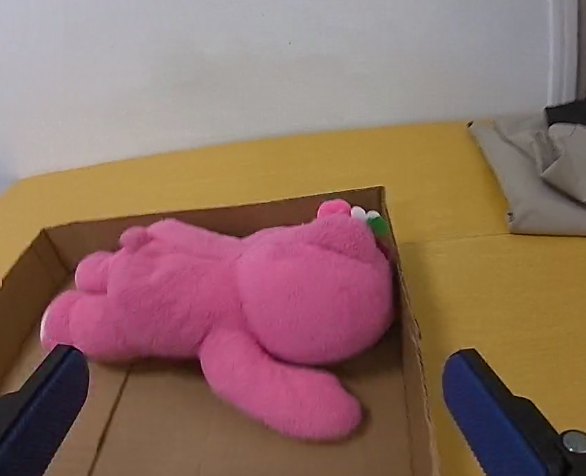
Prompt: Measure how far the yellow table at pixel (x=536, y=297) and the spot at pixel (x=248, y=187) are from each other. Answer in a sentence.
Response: From the yellow table at pixel (x=536, y=297) to the spot at pixel (x=248, y=187) it is 465 mm.

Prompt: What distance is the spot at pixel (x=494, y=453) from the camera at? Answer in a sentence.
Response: The spot at pixel (x=494, y=453) appears at a camera distance of 80 mm.

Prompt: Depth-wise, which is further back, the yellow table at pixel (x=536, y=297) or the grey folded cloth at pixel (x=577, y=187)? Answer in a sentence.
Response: In terms of distance to the camera, between the yellow table at pixel (x=536, y=297) and the grey folded cloth at pixel (x=577, y=187) the larger belongs to the grey folded cloth.

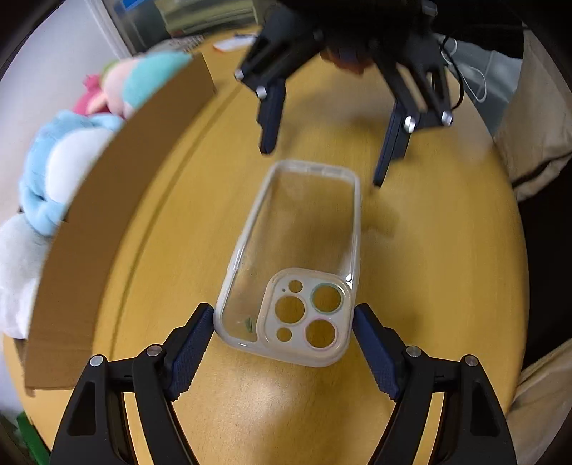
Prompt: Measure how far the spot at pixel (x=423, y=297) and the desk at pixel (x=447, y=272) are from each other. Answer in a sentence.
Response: From the spot at pixel (x=423, y=297) to the desk at pixel (x=447, y=272) it is 35 mm.

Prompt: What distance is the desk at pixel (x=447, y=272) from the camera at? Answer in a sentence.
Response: The desk at pixel (x=447, y=272) appears at a camera distance of 150 mm.

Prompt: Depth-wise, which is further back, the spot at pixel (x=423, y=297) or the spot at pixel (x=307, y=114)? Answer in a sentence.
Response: In terms of distance to the camera, between the spot at pixel (x=423, y=297) and the spot at pixel (x=307, y=114) the larger belongs to the spot at pixel (x=307, y=114).

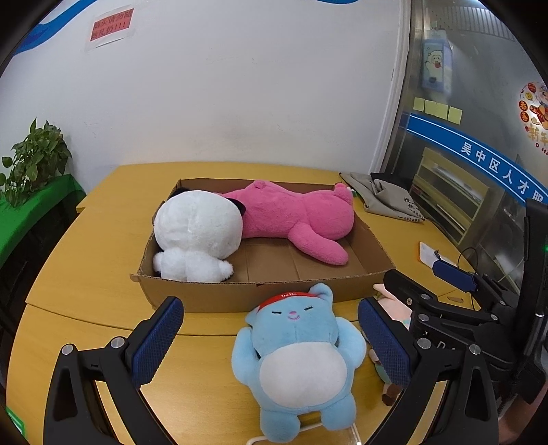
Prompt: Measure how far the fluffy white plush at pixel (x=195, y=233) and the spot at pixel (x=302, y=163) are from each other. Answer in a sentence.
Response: From the fluffy white plush at pixel (x=195, y=233) to the spot at pixel (x=302, y=163) it is 805 mm.

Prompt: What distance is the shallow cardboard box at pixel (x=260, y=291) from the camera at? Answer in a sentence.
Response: The shallow cardboard box at pixel (x=260, y=291) appears at a camera distance of 295 mm.

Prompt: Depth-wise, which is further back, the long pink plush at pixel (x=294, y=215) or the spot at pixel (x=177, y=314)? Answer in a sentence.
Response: In terms of distance to the camera, between the long pink plush at pixel (x=294, y=215) and the spot at pixel (x=177, y=314) the larger belongs to the long pink plush at pixel (x=294, y=215).

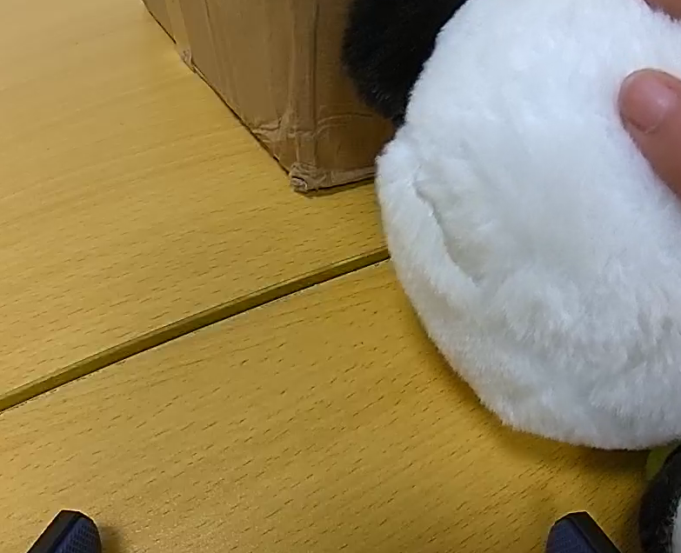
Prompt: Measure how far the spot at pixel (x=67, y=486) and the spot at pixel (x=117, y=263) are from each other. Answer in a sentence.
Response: From the spot at pixel (x=67, y=486) to the spot at pixel (x=117, y=263) it is 77 mm.

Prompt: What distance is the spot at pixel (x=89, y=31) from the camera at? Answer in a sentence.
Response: The spot at pixel (x=89, y=31) appears at a camera distance of 346 mm.

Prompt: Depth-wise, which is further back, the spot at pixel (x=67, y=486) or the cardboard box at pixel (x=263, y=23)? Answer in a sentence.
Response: In terms of distance to the camera, between the spot at pixel (x=67, y=486) and the cardboard box at pixel (x=263, y=23) the larger belongs to the cardboard box at pixel (x=263, y=23).

